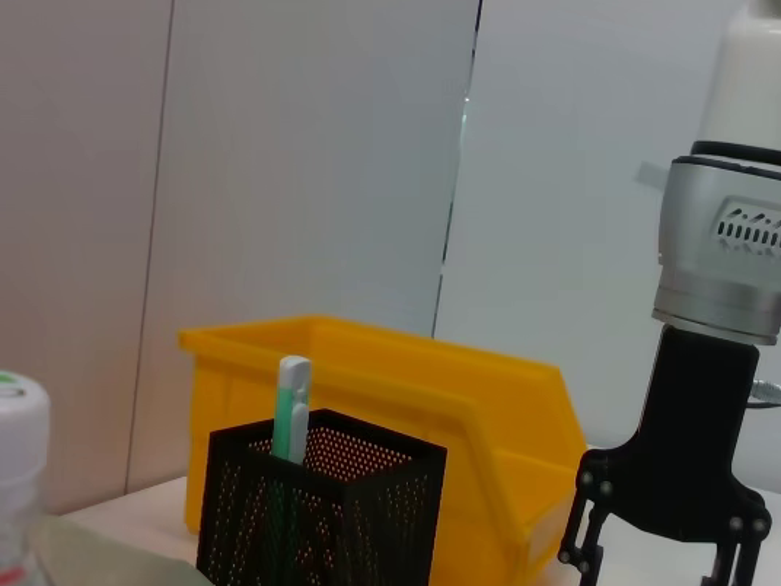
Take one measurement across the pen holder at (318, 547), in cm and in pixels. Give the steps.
True size ≈ 9.6 cm
Edges: (202, 526), (432, 552)
Apparent size = √((432 − 202)² + (552 − 526)²) = 231 px
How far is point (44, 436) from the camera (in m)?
0.15
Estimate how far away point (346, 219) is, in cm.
73.3
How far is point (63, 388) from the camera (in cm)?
51.0
